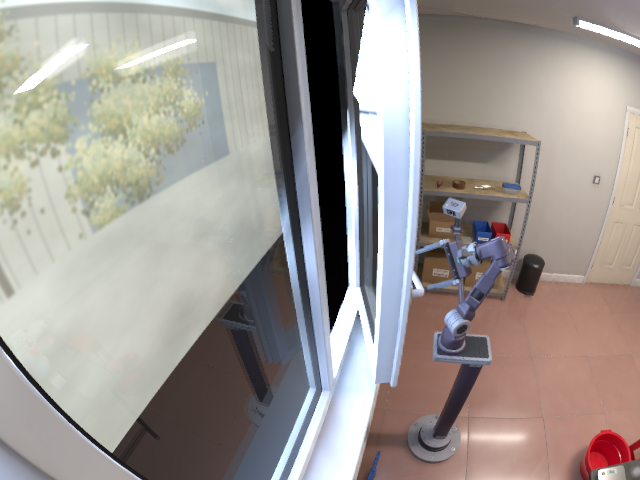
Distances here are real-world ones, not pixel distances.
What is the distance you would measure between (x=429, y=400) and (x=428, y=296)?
1.192 metres

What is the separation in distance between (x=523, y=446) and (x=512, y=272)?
1602mm

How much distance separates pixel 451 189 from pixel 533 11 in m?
1.621

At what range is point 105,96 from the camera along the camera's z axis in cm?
154.2

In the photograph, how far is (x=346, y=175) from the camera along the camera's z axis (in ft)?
3.930

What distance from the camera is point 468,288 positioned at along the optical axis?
9.135 feet

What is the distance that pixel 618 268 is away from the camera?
2430mm

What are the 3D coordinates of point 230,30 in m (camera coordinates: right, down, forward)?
(-0.958, -2.244, 2.681)

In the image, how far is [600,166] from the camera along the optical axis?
207.8 centimetres

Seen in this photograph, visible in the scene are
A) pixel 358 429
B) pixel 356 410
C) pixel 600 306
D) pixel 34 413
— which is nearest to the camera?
pixel 34 413

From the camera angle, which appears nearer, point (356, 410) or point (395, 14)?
point (395, 14)

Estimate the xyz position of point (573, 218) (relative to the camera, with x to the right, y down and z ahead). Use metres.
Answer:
(2.613, -0.222, 2.426)

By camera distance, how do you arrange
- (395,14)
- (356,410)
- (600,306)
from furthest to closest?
(600,306) > (356,410) > (395,14)

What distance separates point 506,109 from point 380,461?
2914 mm

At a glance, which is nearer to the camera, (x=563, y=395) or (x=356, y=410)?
(x=356, y=410)

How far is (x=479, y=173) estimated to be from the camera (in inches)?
101.83

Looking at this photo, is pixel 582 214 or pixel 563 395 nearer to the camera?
pixel 563 395

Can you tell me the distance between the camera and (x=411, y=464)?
151.0 cm

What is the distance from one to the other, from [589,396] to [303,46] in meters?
2.882

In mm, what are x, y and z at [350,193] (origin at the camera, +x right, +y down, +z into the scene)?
(123, -188, 1232)

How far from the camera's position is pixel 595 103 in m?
1.833

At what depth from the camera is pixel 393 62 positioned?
0.499 m

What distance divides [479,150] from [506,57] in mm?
910
